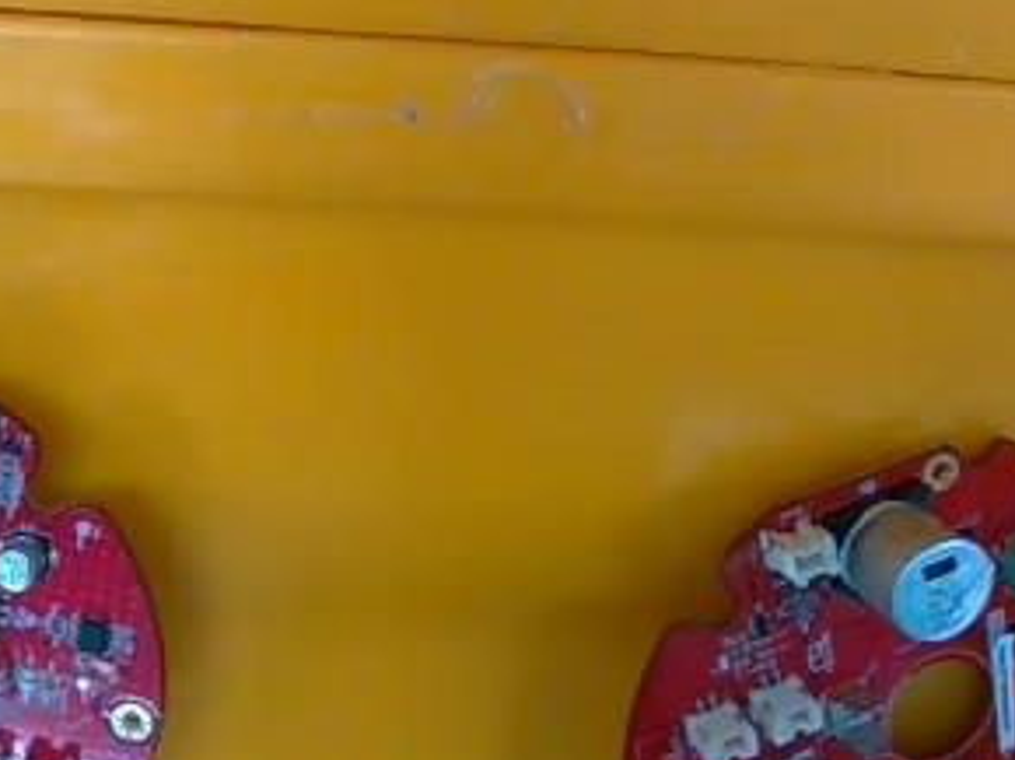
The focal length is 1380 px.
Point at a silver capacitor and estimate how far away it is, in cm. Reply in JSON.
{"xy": [911, 569], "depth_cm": 18.9}
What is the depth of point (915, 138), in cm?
12.7
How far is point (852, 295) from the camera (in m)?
0.202
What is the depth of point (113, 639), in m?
0.199
